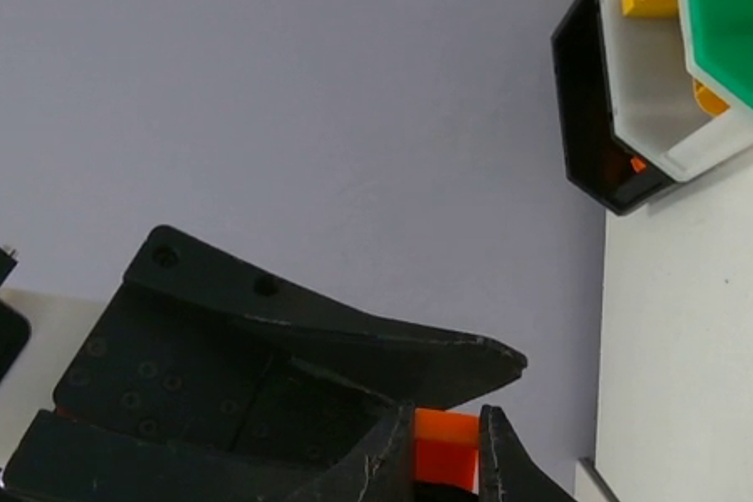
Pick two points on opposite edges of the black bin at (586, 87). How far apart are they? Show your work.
Real span: about 18.7 cm
Edge pixels: (560, 20), (631, 210)
Apparent span = sqrt((631 - 560)^2 + (210 - 20)^2) = 203 px
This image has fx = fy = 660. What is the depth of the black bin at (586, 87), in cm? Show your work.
Depth = focal length * real span / apparent span = 660 * 18.7 / 203 = 60.8 cm
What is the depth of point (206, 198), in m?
0.700
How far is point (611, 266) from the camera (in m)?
0.741
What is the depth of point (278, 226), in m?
0.724
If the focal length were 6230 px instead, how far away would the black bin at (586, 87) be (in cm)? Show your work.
Depth = focal length * real span / apparent span = 6230 * 18.7 / 203 = 573.9 cm
